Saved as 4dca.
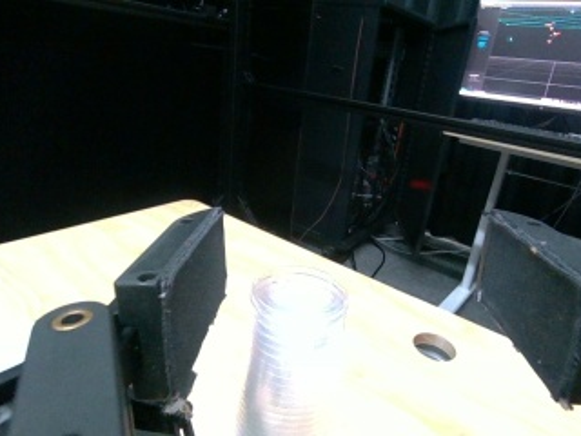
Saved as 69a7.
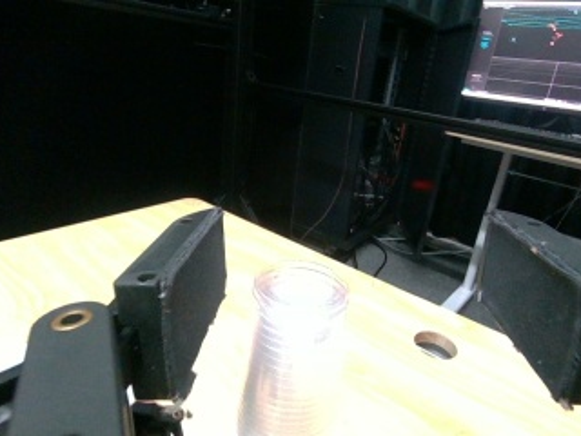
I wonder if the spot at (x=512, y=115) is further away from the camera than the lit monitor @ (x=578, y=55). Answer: Yep
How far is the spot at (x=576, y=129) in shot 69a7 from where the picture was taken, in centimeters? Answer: About 138.6 centimetres
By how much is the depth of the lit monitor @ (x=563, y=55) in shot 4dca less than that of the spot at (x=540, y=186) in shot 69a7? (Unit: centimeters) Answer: 32.6 centimetres
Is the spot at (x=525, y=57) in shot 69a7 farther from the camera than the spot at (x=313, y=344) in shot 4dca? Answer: Yep
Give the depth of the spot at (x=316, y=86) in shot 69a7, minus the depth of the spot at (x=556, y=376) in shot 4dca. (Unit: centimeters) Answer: 161.7 centimetres
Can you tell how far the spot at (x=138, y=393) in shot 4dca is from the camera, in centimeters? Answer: About 7.5 centimetres
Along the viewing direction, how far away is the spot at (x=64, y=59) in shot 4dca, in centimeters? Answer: About 112.5 centimetres
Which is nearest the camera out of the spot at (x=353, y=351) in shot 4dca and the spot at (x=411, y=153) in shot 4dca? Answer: The spot at (x=353, y=351) in shot 4dca
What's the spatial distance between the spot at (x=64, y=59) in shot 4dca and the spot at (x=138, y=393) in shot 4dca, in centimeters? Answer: About 129.7 centimetres
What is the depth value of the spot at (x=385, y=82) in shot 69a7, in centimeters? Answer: About 192.6 centimetres
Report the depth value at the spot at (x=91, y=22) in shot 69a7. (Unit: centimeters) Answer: About 114.7 centimetres
